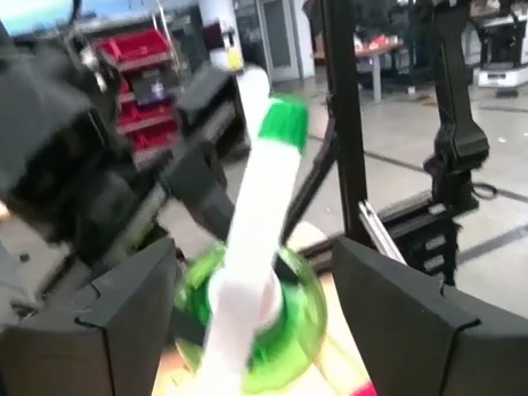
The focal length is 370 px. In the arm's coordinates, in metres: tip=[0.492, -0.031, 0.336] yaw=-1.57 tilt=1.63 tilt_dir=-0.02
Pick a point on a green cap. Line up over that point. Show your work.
Green cap: at (284, 127)
Going straight down, the gripper lands at: (257, 258)
Offset right in the picture ≈ 0.017 m
Offset up in the picture ≈ 0.009 m
Picture right, in the arm's axes = (cos(yaw), sin(yaw)) = (cos(-1.57), sin(-1.57)) = (0.001, -1.000)
Picture up, in the arm's axes = (-sin(yaw), cos(yaw)) = (1.000, 0.001)
Move = offset right × picture right + offset up × picture up = 0.017 × (0.001, -1.000) + 0.009 × (1.000, 0.001) = (0.009, -0.017) m
New position = tip + move = (0.492, -0.031) + (0.009, -0.017) = (0.501, -0.048) m
Length of the move = √(0.009² + (-0.017)²) = 0.019 m
Already lined up (within 0.02 m)? 0.019 < 0.02, so yes
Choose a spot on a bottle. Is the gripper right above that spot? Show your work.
Bottle: at (279, 345)
Going straight down, the gripper lands at: (257, 258)
Offset right in the picture ≈ 0.001 m
Offset up in the picture ≈ 0.038 m (measured in the arm's xy plane; from this camera angle, the point appears below the landing spot)
Picture right, in the arm's axes = (cos(yaw), sin(yaw)) = (cos(-1.57), sin(-1.57)) = (0.001, -1.000)
Picture up, in the arm's axes = (-sin(yaw), cos(yaw)) = (1.000, 0.001)
Move = offset right × picture right + offset up × picture up = 0.001 × (0.001, -1.000) + 0.038 × (1.000, 0.001) = (0.038, -0.001) m
New position = tip + move = (0.492, -0.031) + (0.038, -0.001) = (0.530, -0.032) m
Length of the move = √(0.038² + (-0.001)²) = 0.038 m
Lined up (within 0.02 m)? 0.038 ≥ 0.02, so no
